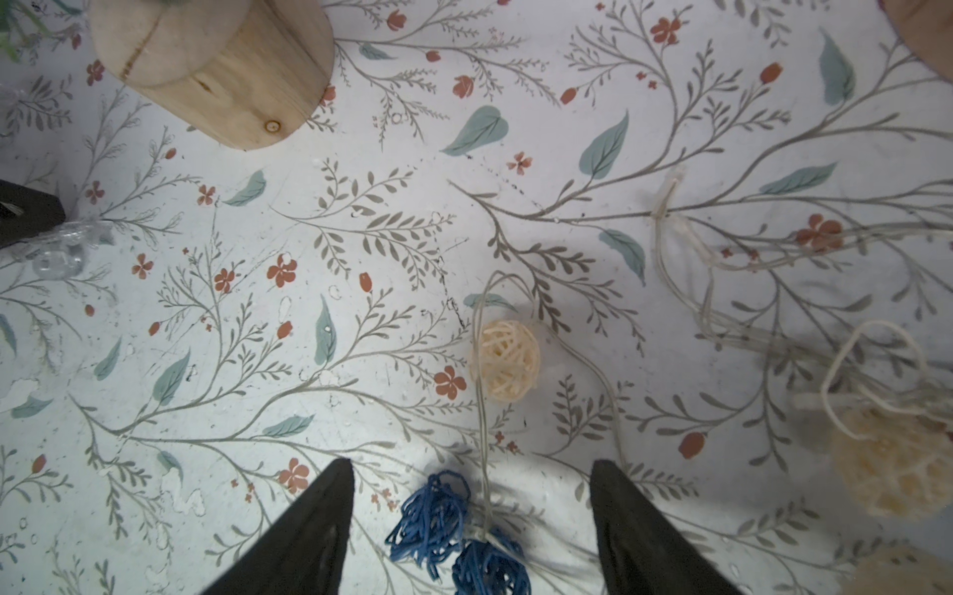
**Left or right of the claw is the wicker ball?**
right

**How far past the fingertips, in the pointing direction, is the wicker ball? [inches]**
2.1

